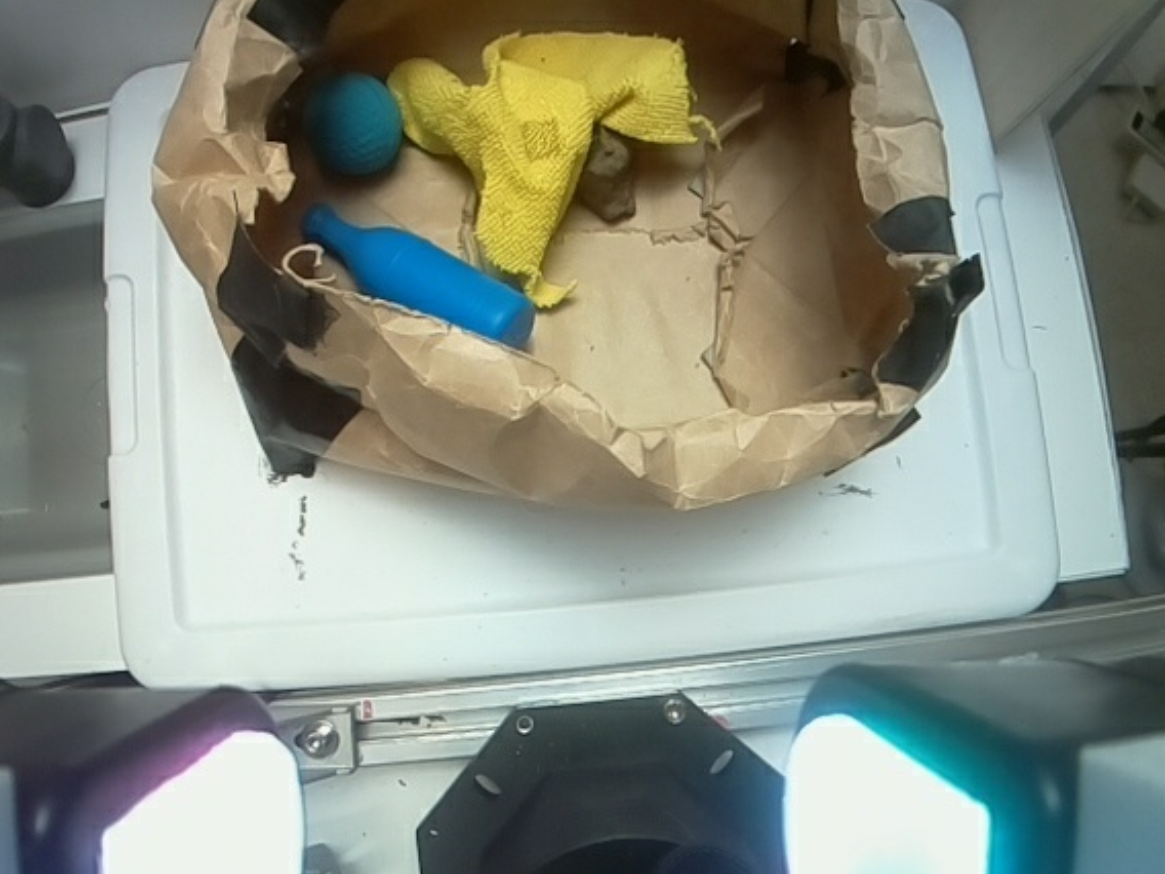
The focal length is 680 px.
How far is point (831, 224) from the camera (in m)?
0.29
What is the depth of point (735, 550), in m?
0.29
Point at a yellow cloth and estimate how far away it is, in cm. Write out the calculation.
Pixel: (542, 120)
Edge pixels: (477, 185), (684, 53)
Size in the image = √((684 - 477)² + (185 - 53)²) = 246 px
Actual size ≈ 10.0 cm
Depth = focal length · actual size / size in the image = 680 · 10.0 / 246 = 27.6 cm
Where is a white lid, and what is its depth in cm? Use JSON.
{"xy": [573, 565], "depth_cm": 28.7}
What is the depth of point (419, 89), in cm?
28.1
